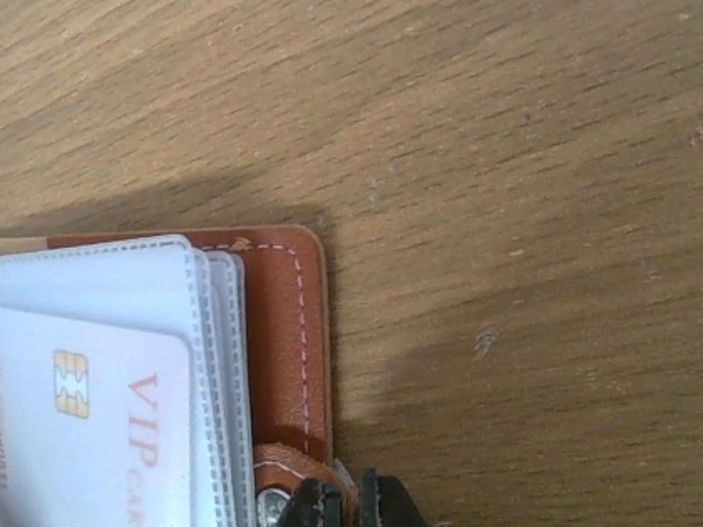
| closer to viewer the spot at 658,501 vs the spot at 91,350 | spot at 658,501 |
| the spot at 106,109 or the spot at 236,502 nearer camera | spot at 236,502 |
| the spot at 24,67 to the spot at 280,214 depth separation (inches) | 1.0 |
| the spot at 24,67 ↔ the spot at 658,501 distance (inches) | 5.4 |
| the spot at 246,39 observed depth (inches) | 4.3 |
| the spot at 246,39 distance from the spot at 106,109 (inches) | 1.3 |
